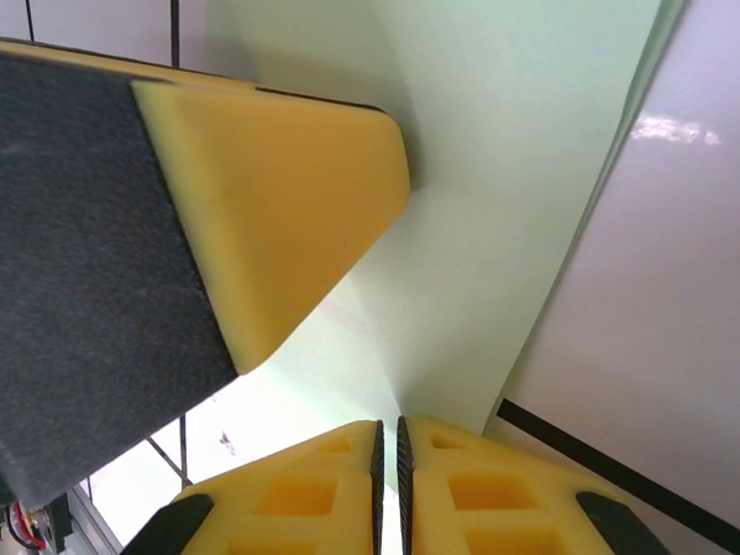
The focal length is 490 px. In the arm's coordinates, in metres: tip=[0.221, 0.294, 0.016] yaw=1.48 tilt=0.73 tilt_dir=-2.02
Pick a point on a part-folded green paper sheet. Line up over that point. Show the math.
Part-folded green paper sheet: at (509, 67)
Going straight down, the gripper lands at: (412, 428)
Error right in the image ≈ 0.019 m
Error up in the image ≈ 0.065 m
Image right, in the arm's axes = (cos(yaw), sin(yaw)) = (cos(1.48), sin(1.48)) = (0.091, 0.996)
Image up, in the arm's axes = (-sin(yaw), cos(yaw)) = (-0.996, 0.091)
Move = error right × image right + error up × image up = 0.019 × (0.091, 0.996) + 0.065 × (-0.996, 0.091) = (-0.063, 0.025) m
Goal = tip + move = (0.221, 0.294) + (-0.063, 0.025) = (0.158, 0.319) m
Length of the move = √((-0.063)² + 0.025²) = 0.068 m
Already lined up (within 0.02 m)? 0.068 ≥ 0.02, so no
